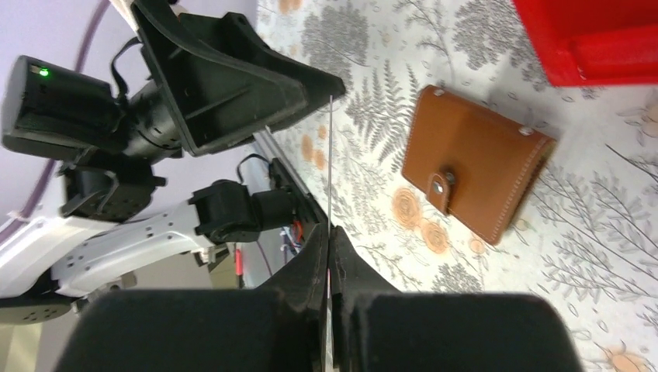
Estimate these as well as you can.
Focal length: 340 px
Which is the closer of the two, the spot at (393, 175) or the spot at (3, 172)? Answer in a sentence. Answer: That's the spot at (393, 175).
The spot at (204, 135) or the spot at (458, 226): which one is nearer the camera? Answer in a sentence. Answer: That's the spot at (204, 135).
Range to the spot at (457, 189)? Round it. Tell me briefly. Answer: Roughly 24 cm from the viewpoint.
